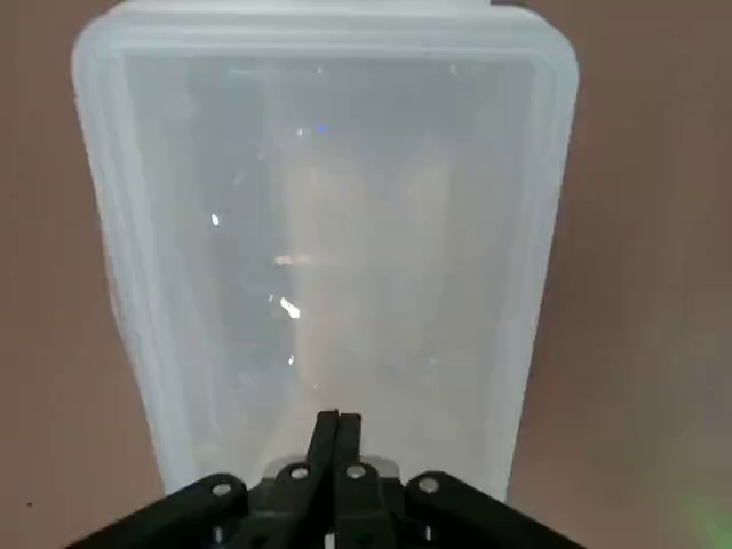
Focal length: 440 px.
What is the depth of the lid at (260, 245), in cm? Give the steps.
True span ≈ 25.8 cm
Edges: (105, 242), (547, 251)
Apparent span = √((547 − 105)² + (251 − 242)²) = 442 px
Distance = focal length × true span / apparent span = 440 × 25.8 / 442 = 25.7 cm
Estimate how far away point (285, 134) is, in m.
0.23
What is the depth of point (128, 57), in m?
0.22
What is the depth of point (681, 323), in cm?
31.2
